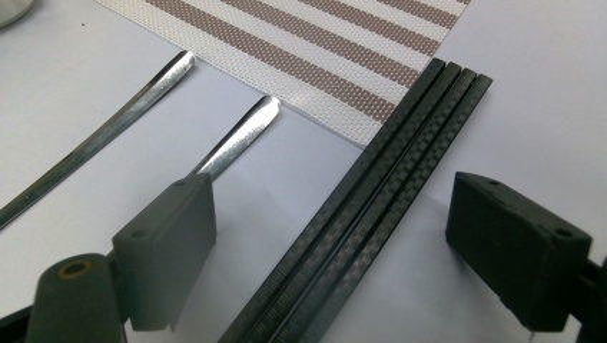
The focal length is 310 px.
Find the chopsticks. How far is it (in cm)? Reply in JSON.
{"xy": [372, 193], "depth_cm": 10.4}
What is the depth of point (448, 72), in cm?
12.8
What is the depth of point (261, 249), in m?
0.100
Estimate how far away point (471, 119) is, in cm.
12.3
